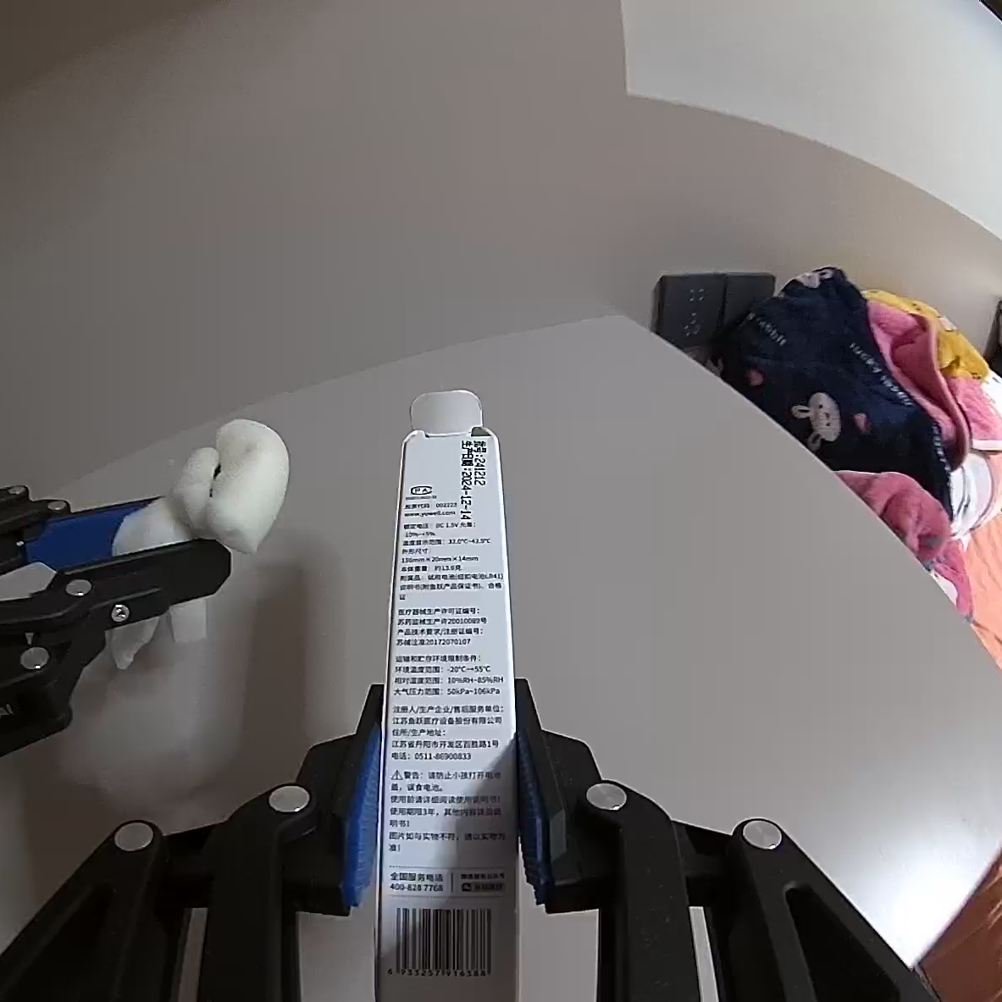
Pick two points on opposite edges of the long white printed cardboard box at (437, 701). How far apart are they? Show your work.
Actual size ~ 2.7 cm
Endpoints: (383, 697), (516, 708)
Size in pixels = sqrt((516 - 383)**2 + (708 - 697)**2) = 133 px
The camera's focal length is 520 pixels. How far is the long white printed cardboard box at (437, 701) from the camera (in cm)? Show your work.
Depth = focal length * actual size / size in pixels = 520 * 2.7 / 133 = 10.6 cm
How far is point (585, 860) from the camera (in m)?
0.069
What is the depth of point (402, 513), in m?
0.129
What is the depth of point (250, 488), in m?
0.135
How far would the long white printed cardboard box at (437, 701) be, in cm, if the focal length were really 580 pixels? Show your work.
Depth = focal length * actual size / size in pixels = 580 * 2.7 / 133 = 11.8 cm
